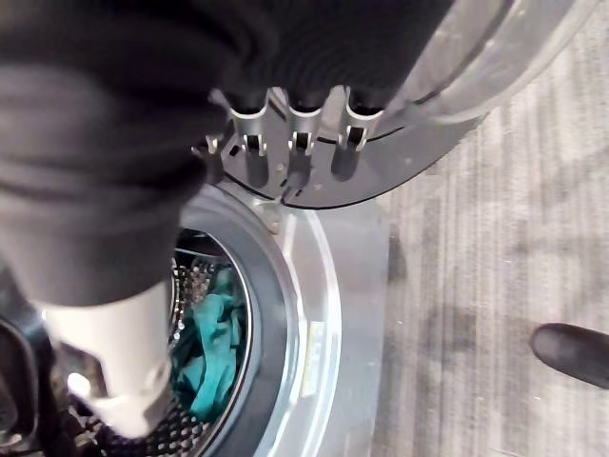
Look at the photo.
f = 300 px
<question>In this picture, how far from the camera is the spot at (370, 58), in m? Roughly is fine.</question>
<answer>0.07 m, roughly.</answer>
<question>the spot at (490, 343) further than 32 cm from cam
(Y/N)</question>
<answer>Y</answer>
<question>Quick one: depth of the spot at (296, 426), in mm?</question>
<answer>Maybe 330 mm.</answer>
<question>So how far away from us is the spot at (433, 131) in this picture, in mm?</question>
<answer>Close to 271 mm.</answer>
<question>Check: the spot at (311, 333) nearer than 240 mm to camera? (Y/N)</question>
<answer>N</answer>
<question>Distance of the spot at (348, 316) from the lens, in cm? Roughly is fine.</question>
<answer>38 cm, roughly.</answer>
